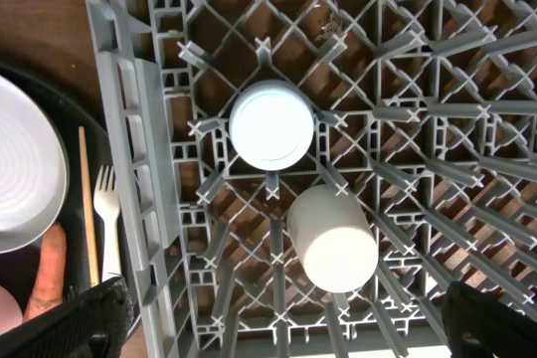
Taking image rows numbered from the bottom, is the row of the chopstick located at (89,225) minus the row of the carrot located at (45,298) positive or negative? -> positive
If someone viewed this photo upside down, would the fork located at (104,195) look higher than the carrot located at (45,298) to them? -> no
